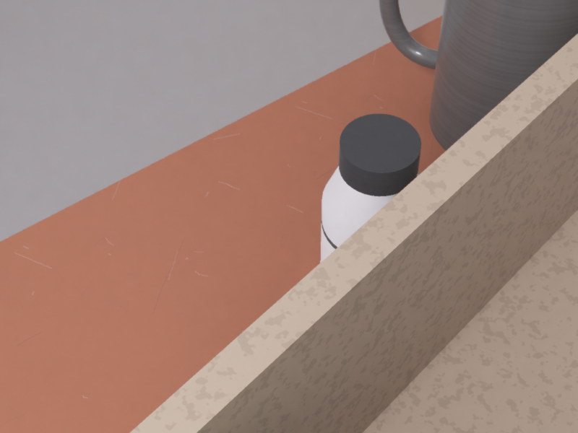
(1) Depth estimate for the point at <347, 233>, please.
A: 74.4 cm B: 145.6 cm C: 285.0 cm D: 38.0 cm
Solution: D
(2) Please determine how far apart the point at <347, 233> and the point at <327, 9> are.
A: 75.6 cm B: 129.3 cm
Solution: B
(3) How long would a straight line from the point at <528, 317> to the point at <40, 332> be?
A: 47.3 cm B: 4.6 cm C: 10.0 cm D: 21.7 cm
Solution: D
(4) What's the distance to the point at <181, 258> from the camera position?
A: 94.6 cm B: 46.9 cm
Solution: B
(5) Distance of the point at <160, 407> from the lens?
A: 28.6 cm B: 62.2 cm
Solution: A
(6) how far is the point at <374, 212> from the point at <160, 407> in real life
A: 6.9 cm B: 12.4 cm C: 2.1 cm D: 3.9 cm
Solution: B
